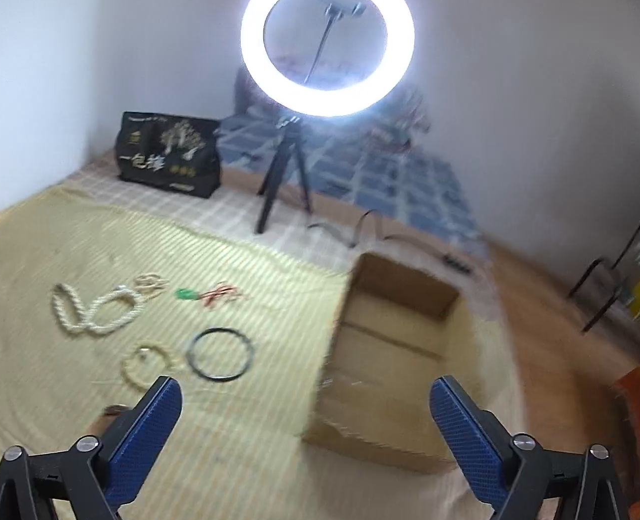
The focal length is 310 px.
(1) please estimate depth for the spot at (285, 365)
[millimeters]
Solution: Roughly 318 millimeters from the viewpoint.
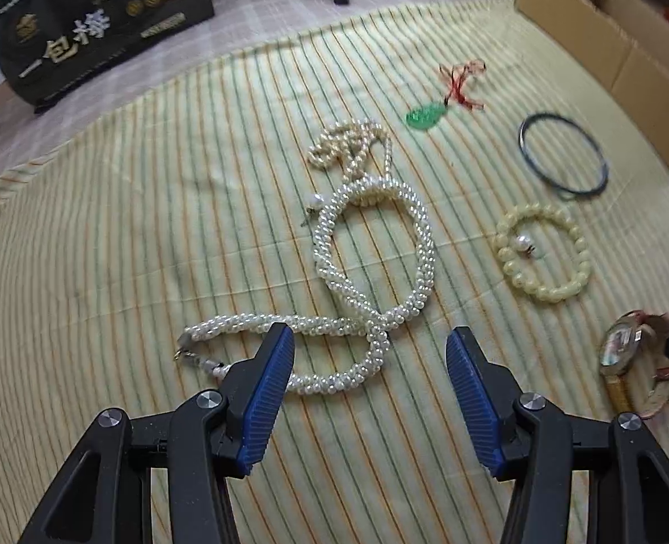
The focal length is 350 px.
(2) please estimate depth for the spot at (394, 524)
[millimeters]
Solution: Roughly 124 millimeters from the viewpoint.
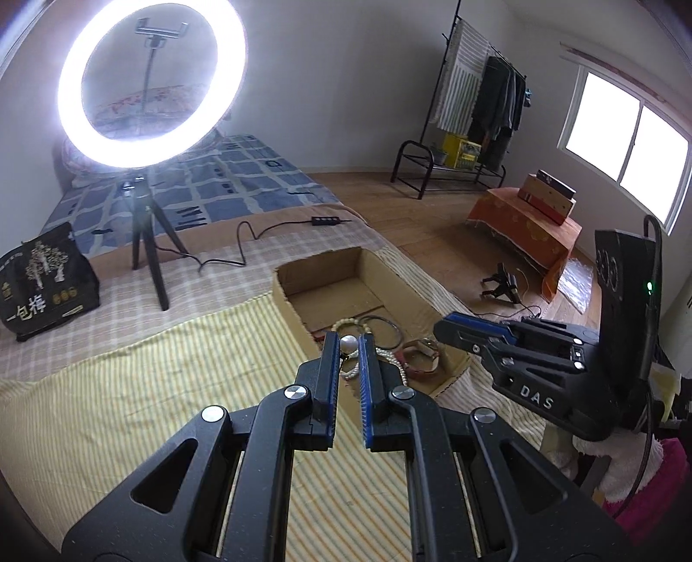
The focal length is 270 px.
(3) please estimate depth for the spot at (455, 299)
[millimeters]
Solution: Roughly 492 millimeters from the viewpoint.
